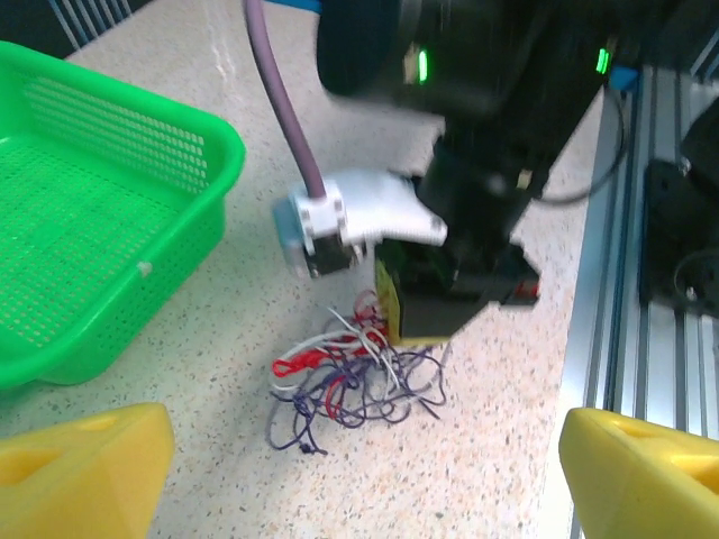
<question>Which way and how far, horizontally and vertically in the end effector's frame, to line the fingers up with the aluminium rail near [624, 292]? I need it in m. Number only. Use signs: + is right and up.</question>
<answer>[0.233, -0.125]</answer>
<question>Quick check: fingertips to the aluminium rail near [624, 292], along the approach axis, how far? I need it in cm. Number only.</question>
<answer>27.7</answer>
